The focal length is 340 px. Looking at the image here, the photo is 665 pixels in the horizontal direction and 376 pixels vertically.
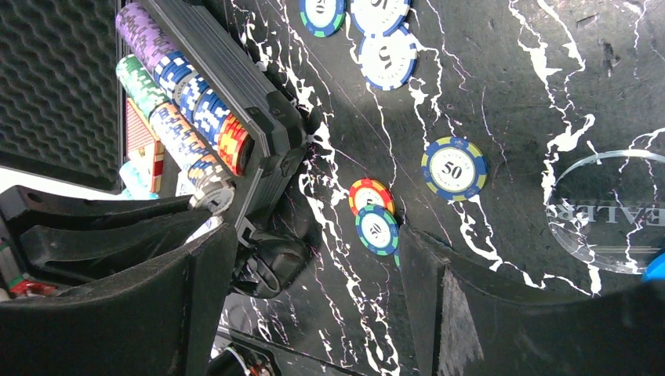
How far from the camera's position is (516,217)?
7.46 inches

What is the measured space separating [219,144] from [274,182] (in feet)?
0.174

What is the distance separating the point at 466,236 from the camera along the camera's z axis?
214 millimetres

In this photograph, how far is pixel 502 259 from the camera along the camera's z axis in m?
0.204

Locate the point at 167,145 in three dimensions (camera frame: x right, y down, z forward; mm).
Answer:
(-145, -41, 297)

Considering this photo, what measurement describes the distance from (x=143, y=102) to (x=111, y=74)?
10.9 centimetres

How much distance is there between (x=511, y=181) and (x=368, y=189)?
97mm

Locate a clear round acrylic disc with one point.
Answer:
[604,211]

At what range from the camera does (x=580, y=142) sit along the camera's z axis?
6.22 inches

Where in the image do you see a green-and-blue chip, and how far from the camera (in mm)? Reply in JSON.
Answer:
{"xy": [376, 230], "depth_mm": 253}

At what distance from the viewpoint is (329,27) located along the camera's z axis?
0.737 ft

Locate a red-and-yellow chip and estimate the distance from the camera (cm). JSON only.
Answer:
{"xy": [370, 196], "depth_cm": 25.1}

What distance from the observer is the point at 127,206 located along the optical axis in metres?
0.238

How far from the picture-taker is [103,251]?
0.664ft

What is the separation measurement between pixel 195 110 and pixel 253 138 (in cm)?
5.3

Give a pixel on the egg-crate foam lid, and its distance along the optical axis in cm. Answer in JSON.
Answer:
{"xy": [56, 86], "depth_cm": 38.9}

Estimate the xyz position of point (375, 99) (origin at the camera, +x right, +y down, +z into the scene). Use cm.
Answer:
(2.8, -6.1, 22.4)

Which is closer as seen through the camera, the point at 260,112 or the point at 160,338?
the point at 160,338

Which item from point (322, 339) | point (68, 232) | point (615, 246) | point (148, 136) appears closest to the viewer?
point (615, 246)

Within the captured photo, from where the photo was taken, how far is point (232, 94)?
24.2 centimetres

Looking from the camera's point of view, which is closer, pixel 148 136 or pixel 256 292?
pixel 148 136
